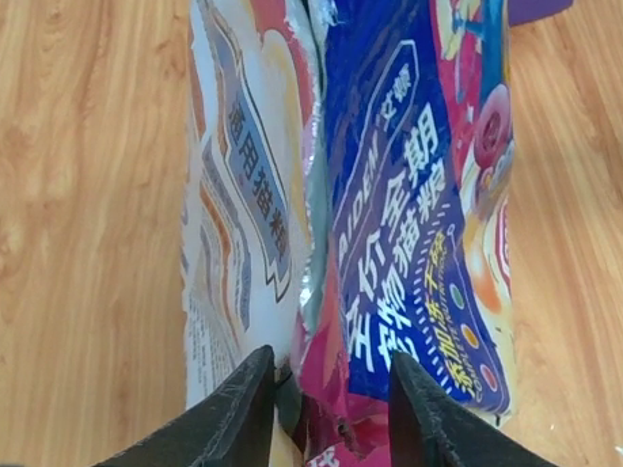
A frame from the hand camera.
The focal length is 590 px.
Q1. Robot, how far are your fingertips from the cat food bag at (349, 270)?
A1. 0.025 meters

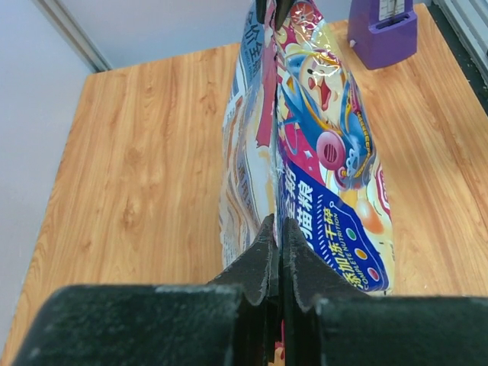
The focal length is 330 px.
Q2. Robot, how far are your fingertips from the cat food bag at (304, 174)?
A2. 0.098 meters

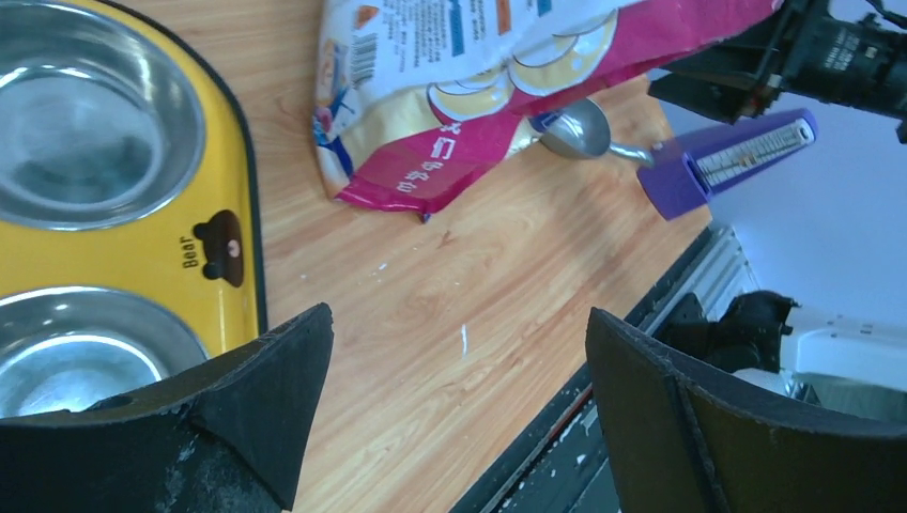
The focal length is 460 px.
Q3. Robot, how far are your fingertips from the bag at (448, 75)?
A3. 0.178 meters

